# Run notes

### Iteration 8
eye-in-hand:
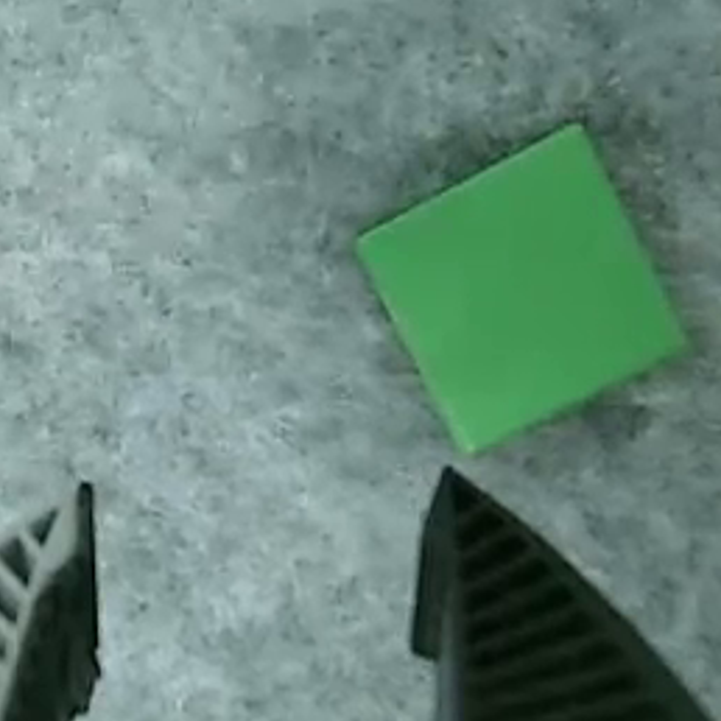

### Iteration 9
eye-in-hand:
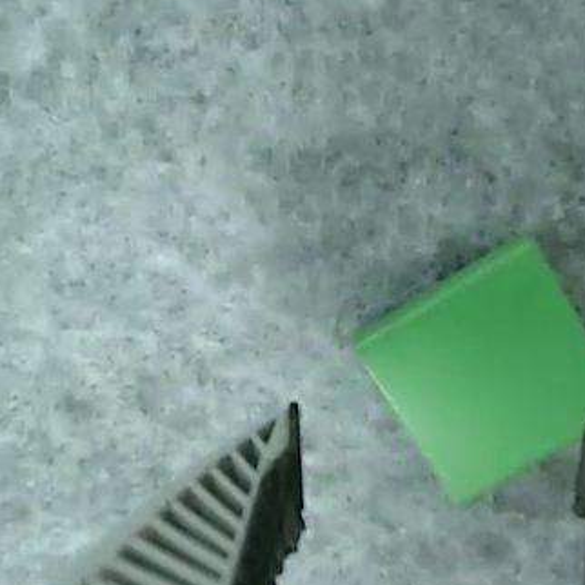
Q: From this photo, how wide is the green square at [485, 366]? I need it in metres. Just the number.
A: 0.035
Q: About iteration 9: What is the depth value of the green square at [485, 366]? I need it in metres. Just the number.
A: 0.140
